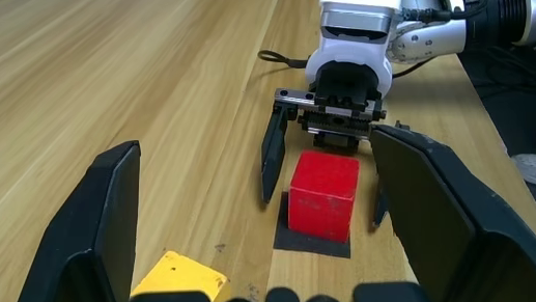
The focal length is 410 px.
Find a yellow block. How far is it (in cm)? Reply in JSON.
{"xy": [176, 273], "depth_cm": 21.7}
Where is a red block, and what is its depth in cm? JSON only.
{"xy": [321, 196], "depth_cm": 25.6}
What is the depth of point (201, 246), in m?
0.280
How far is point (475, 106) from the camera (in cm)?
38.6
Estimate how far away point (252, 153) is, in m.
0.360
